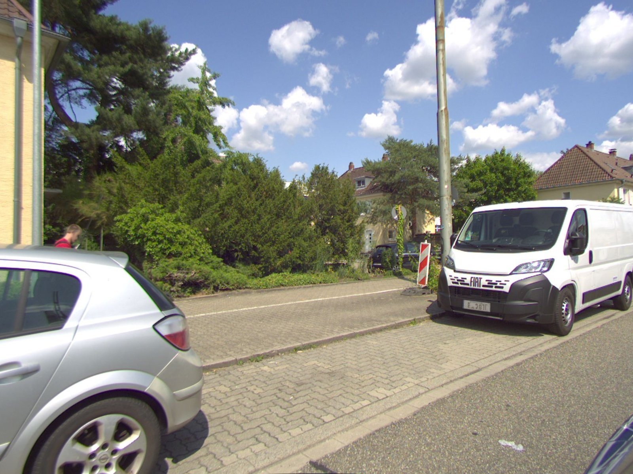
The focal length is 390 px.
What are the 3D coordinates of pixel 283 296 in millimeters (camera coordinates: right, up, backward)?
(-815, -1383, -9526)

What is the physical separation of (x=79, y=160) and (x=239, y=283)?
594 inches

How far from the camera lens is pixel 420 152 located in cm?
3559

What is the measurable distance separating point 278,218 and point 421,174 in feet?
70.7

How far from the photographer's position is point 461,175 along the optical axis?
40.1m

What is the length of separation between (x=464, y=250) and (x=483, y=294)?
1.02 meters

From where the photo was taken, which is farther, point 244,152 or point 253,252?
point 244,152

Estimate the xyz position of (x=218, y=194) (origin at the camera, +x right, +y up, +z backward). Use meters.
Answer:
(-3.27, 1.37, -13.10)

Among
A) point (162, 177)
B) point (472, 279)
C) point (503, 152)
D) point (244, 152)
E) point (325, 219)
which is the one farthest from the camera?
point (503, 152)

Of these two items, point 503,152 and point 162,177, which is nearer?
point 162,177

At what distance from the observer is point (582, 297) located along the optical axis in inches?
251

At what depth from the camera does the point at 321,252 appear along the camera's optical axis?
14.1 metres

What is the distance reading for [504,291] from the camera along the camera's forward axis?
5.94 meters

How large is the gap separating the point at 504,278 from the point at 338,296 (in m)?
4.20

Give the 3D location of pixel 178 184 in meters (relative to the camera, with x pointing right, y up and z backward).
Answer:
(-4.11, 1.51, -11.67)

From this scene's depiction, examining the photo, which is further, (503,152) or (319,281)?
(503,152)

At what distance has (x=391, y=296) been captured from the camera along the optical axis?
9.47m

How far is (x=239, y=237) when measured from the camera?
12665mm

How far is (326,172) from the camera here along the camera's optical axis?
52.4 ft

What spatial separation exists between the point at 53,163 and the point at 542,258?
2067 cm

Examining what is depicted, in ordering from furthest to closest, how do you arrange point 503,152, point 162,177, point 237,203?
point 503,152 → point 237,203 → point 162,177

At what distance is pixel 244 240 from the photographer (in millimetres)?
12600

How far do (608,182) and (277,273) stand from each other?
113 ft
